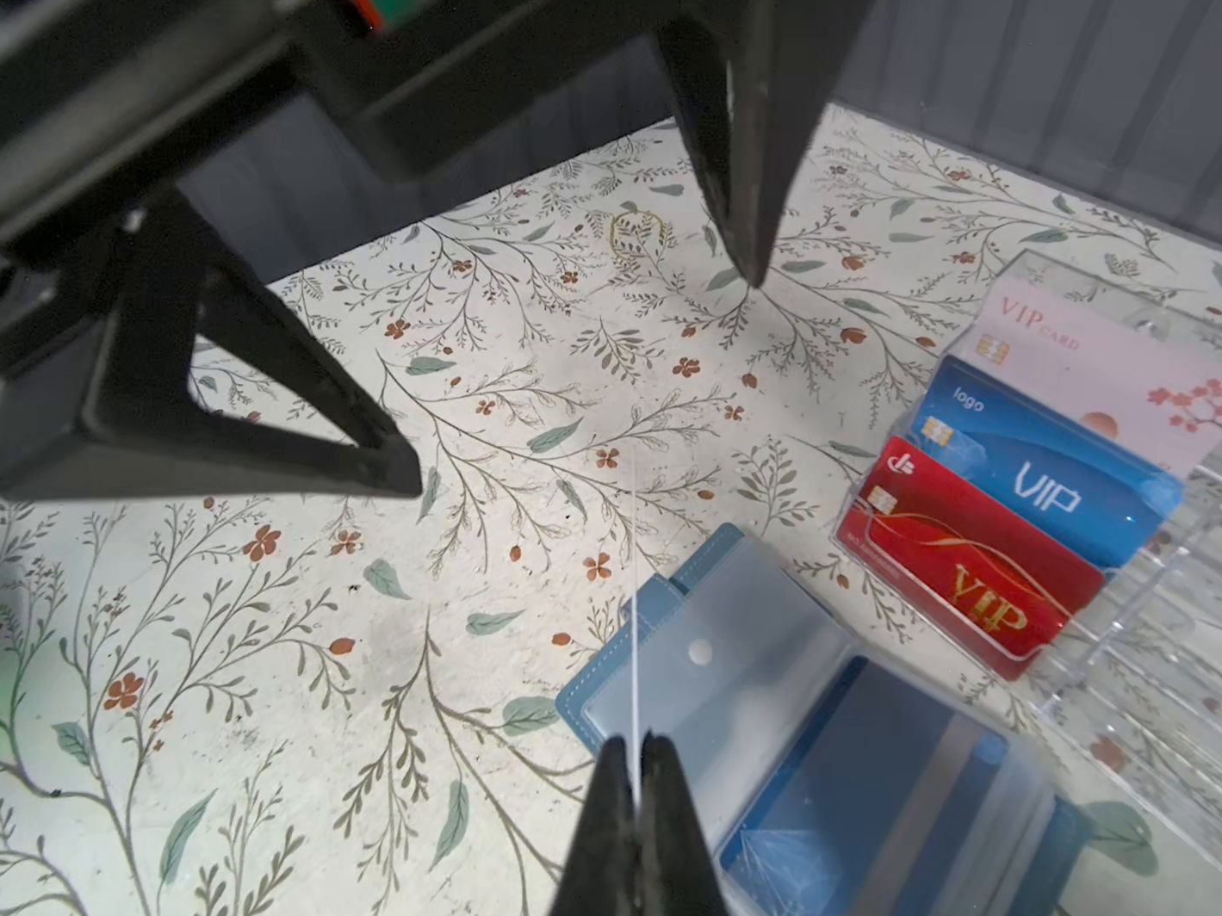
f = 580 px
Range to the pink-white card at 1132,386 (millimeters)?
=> Looks like 207 millimeters.
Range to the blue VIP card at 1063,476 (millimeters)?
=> Looks like 213 millimeters.
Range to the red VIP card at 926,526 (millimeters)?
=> Looks like 242 millimeters.
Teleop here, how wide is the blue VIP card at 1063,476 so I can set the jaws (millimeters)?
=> That'd be about 38 millimeters.
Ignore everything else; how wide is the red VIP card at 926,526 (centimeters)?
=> Probably around 4.9 centimeters.
